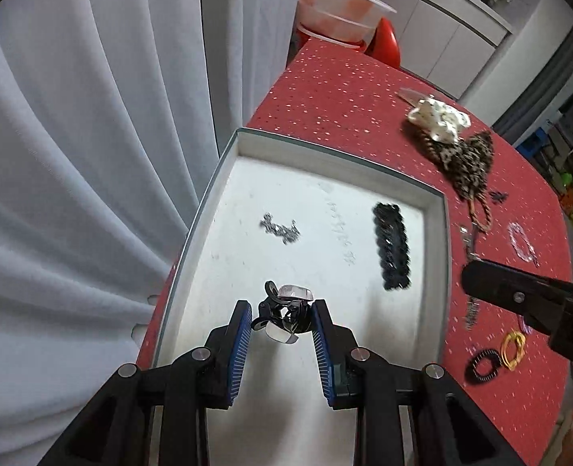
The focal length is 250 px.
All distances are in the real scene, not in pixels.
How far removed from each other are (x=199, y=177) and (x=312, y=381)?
1.663 ft

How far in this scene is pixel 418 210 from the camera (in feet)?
0.762

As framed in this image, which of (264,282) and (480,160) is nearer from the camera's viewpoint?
(264,282)

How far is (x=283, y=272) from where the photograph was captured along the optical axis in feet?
0.617

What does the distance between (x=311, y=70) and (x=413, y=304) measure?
33.0 cm

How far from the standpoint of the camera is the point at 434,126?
240 millimetres

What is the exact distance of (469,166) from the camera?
235mm

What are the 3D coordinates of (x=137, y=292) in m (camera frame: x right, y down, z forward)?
(-0.321, 0.126, 0.452)

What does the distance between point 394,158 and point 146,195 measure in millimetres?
357

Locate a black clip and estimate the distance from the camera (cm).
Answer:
[391, 246], 20.3 cm

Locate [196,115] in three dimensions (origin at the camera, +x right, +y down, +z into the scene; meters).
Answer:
(-0.169, -0.224, 0.410)

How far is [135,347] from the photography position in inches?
20.87

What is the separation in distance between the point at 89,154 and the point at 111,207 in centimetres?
10.6

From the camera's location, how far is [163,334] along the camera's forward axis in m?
0.134

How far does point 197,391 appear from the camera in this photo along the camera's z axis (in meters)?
0.058

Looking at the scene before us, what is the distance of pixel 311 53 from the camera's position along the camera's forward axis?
1.081 feet

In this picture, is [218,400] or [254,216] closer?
[218,400]

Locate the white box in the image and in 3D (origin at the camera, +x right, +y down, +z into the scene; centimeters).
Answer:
[215,178], at (-5.4, -4.2, 17.9)

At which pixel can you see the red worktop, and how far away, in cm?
[339, 89], 29.5 cm

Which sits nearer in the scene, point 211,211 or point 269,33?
point 211,211
